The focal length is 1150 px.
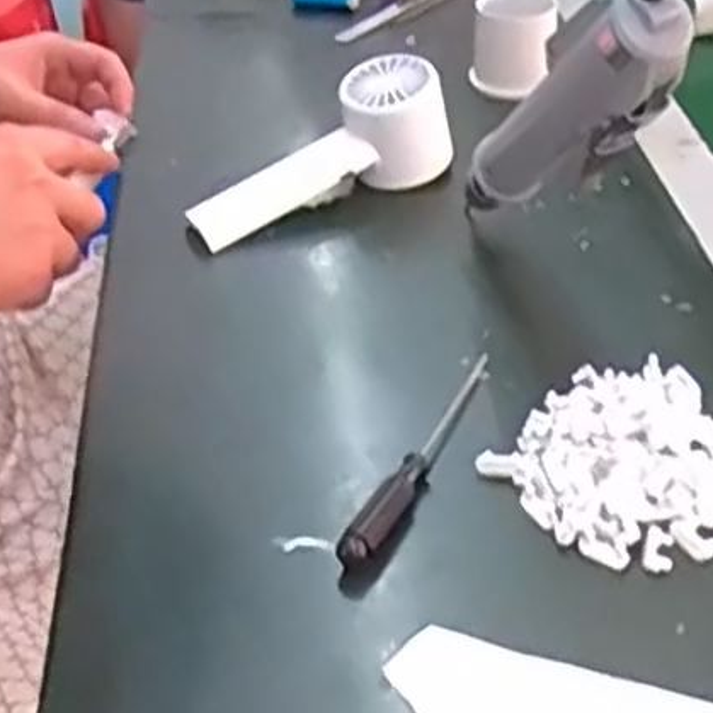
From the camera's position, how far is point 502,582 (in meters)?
0.42

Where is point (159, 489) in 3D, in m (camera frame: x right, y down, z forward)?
(-0.078, 0.052, 0.456)

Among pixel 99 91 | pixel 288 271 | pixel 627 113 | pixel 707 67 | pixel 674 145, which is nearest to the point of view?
pixel 627 113

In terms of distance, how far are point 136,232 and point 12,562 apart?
213 mm

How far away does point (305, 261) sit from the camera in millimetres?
599

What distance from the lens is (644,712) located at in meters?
0.37

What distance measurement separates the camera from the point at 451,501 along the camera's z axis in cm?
45.7

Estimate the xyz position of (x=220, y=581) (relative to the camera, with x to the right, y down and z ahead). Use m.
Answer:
(-0.050, 0.083, 0.426)

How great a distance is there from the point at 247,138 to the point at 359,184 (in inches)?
5.56

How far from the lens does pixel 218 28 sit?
0.84m

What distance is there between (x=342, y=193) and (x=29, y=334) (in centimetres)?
28.8

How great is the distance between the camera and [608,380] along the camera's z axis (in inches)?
19.32

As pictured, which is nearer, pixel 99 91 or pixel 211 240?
pixel 211 240

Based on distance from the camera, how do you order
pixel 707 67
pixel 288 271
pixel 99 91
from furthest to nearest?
pixel 707 67 > pixel 99 91 > pixel 288 271

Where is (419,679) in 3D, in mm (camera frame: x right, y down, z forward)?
(21, 108, 387)

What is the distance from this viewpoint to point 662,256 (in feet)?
1.90

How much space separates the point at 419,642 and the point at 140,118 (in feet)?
1.45

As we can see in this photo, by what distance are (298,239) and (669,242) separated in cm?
19.5

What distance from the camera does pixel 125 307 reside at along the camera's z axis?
571mm

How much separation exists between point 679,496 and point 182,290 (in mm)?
272

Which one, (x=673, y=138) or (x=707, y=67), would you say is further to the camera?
(x=707, y=67)

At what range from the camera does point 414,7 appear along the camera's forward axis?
2.870 feet

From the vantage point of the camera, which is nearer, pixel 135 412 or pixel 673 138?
pixel 135 412
